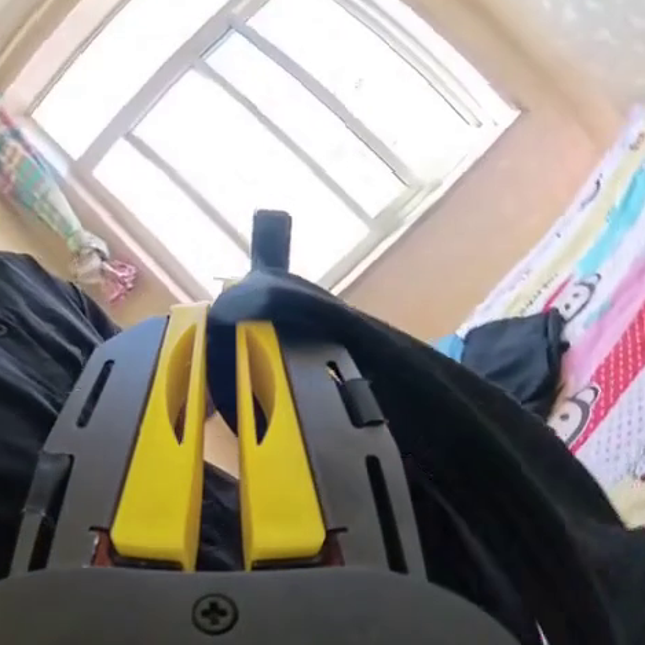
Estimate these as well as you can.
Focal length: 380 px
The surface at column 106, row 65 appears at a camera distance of 1.79 metres.
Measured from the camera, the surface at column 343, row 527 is 0.06 metres away.
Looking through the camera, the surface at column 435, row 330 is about 1.79 metres away.
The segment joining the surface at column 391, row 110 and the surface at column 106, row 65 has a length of 1.73 metres.
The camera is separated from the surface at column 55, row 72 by 1.74 metres.
